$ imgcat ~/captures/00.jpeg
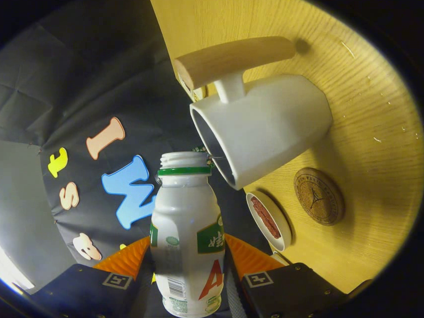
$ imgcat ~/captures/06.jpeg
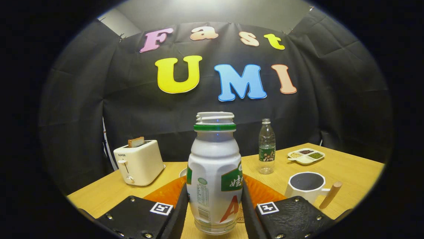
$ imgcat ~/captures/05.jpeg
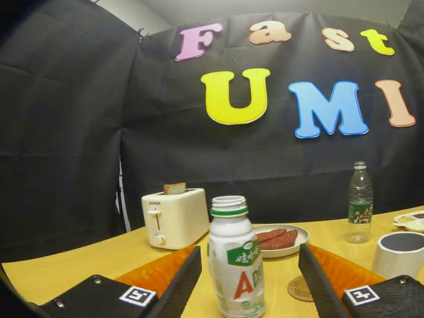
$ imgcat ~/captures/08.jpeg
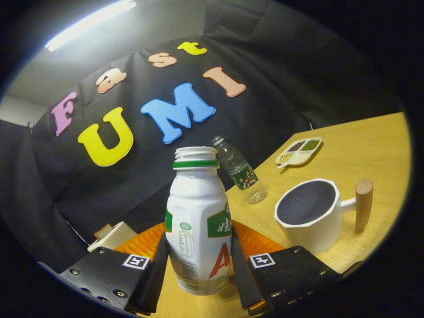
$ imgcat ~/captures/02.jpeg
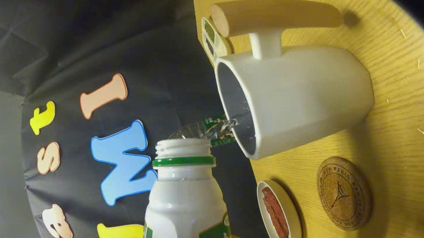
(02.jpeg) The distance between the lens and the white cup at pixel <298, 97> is nine centimetres.
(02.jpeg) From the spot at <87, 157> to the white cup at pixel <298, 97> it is ninety-three centimetres.
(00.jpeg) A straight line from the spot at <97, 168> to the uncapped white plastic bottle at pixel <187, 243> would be ninety-three centimetres long.
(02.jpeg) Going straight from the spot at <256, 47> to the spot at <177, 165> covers eight centimetres.
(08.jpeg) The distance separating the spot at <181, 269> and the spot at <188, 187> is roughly nine centimetres.
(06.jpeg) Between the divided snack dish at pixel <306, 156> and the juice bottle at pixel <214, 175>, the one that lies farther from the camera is the divided snack dish.
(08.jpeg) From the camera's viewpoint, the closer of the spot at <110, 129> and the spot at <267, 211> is the spot at <267, 211>.
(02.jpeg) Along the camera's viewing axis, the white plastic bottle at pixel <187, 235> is eight centimetres out.
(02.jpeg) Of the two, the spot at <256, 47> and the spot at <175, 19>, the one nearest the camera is the spot at <256, 47>.
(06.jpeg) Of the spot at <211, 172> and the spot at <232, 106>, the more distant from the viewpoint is the spot at <232, 106>.
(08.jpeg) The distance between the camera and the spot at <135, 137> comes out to sixty-six centimetres.
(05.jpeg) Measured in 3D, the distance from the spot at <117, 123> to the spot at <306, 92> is ninety-six centimetres.
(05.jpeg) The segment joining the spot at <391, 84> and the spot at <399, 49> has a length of forty centimetres.
